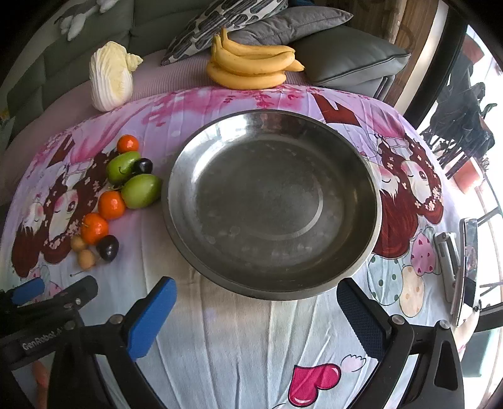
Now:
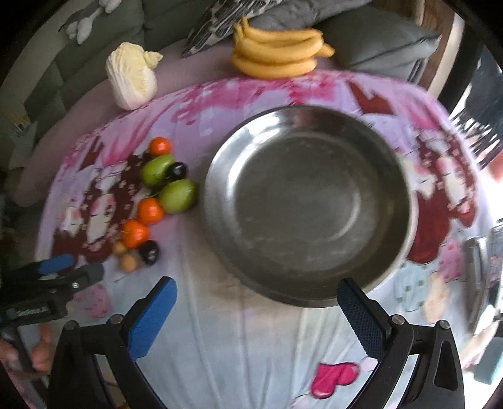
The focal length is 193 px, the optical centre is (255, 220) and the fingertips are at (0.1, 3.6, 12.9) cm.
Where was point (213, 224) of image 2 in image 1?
[175, 218]
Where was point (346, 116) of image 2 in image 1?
[312, 122]
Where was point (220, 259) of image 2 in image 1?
[182, 255]
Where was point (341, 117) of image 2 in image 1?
[307, 122]
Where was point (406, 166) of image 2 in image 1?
[370, 168]
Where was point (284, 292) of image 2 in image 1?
[250, 285]
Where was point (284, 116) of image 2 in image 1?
[251, 119]
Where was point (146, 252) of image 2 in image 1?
[104, 248]
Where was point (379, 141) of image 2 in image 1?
[344, 144]
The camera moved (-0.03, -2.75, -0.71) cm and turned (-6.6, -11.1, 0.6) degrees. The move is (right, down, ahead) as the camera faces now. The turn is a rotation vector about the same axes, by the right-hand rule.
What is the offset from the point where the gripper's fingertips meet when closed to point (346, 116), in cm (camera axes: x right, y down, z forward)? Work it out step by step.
Match in image 1: (312, 122)
Lens distortion: too large to triangulate
Estimated depth ≈ 20.0 cm
Right of the camera ≈ 11.7 cm
Down from the camera ≈ -13.4 cm
Offset = (right, down, depth) - fingertips = (11.7, -13.4, 20.0) - (0.1, 3.6, 12.9) = (11.6, -17.0, 7.1) cm
Is that point where the fingertips would close? no
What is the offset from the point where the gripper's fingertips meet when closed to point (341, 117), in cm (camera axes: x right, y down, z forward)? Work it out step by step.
Match in image 1: (307, 122)
Lens distortion: too large to triangulate
Estimated depth ≈ 20.4 cm
Right of the camera ≈ 11.1 cm
Down from the camera ≈ -13.3 cm
Offset = (right, down, depth) - fingertips = (11.1, -13.3, 20.4) - (0.1, 3.6, 12.9) = (11.0, -16.9, 7.5) cm
Is that point where the fingertips would close? no
